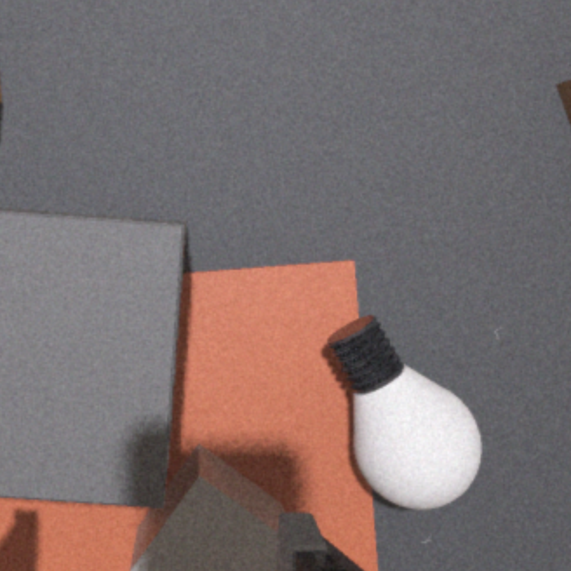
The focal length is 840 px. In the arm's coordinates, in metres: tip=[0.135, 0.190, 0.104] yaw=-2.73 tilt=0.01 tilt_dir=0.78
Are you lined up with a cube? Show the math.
Cube: pixel (209, 540)
Spot straight below the gripper: (144, 439)
Error right in the picture ~ 0.016 m
Error up in the picture ~ -0.015 m
Picture right, in the arm's axes = (cos(yaw), sin(yaw)) = (cos(-2.73), sin(-2.73)) = (-0.916, -0.400)
Picture up, in the arm's axes = (-sin(yaw), cos(yaw)) = (0.400, -0.916)
Move = error right * picture right + error up * picture up = 0.016 * (-0.916, -0.400) + (-0.015) * (0.400, -0.916) = (-0.021, 0.007) m
New position = tip + move = (0.135, 0.190) + (-0.021, 0.007) = (0.114, 0.197) m
Length of the move = sqrt((-0.021)**2 + 0.007**2) = 0.022 m
Lined up (within 0.02 m)? 0.022 >= 0.02, so no
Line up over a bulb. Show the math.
Bulb: pixel (404, 422)
Spot straight below the gripper: (144, 439)
Error right in the picture ~ 0.059 m
Error up in the picture ~ 0.012 m
Picture right, in the arm's axes = (cos(yaw), sin(yaw)) = (cos(-2.73), sin(-2.73)) = (-0.916, -0.400)
Picture up, in the arm's axes = (-sin(yaw), cos(yaw)) = (0.400, -0.916)
Move = error right * picture right + error up * picture up = 0.059 * (-0.916, -0.400) + 0.012 * (0.400, -0.916) = (-0.049, -0.035) m
New position = tip + move = (0.135, 0.190) + (-0.049, -0.035) = (0.086, 0.155) m
Length of the move = sqrt((-0.049)**2 + (-0.035)**2) = 0.060 m
Lined up already (within 0.02 m)? 0.060 >= 0.02, so no
